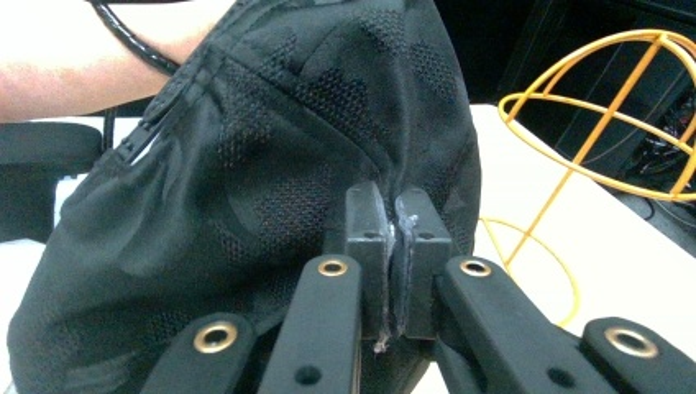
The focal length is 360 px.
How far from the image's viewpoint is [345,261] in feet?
0.244

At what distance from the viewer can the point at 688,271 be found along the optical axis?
452 millimetres

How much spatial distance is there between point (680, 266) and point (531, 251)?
206mm

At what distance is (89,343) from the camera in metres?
0.106

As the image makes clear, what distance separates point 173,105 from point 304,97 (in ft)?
0.126

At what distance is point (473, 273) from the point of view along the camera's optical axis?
71mm

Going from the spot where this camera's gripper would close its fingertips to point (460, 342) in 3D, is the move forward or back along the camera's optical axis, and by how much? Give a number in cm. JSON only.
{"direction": "back", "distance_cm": 4.2}

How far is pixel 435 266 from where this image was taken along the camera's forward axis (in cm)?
7.9

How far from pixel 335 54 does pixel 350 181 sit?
0.119 ft

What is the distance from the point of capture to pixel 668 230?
154.5 centimetres

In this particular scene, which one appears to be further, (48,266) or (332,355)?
(48,266)

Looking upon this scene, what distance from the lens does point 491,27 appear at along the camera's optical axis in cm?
134.4

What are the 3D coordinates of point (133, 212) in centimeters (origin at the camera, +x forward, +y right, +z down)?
(10.4, -6.3, 0.5)

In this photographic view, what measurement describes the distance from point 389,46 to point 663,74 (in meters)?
1.607

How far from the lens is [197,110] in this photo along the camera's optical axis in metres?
0.096

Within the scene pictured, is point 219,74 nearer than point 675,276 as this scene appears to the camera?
Yes

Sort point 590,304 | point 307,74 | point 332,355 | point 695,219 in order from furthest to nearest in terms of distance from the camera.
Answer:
1. point 695,219
2. point 590,304
3. point 307,74
4. point 332,355

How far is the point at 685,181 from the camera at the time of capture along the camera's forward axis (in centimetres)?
21.9

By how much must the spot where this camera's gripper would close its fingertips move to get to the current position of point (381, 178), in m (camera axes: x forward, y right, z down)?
(0.001, 0.002, -0.012)

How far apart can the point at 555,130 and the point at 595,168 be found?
0.232 meters

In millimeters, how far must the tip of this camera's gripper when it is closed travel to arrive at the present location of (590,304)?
390

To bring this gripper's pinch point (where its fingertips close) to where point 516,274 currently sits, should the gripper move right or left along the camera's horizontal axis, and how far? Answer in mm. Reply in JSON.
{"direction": "right", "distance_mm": 182}

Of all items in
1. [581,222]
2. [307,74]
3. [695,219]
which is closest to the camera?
[307,74]

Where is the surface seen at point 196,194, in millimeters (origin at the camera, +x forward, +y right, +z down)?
(94, -40, -1)

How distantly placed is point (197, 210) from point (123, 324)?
0.044 meters

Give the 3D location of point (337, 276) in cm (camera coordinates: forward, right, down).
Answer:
(7.0, -0.2, 1.6)

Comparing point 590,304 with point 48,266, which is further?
point 590,304
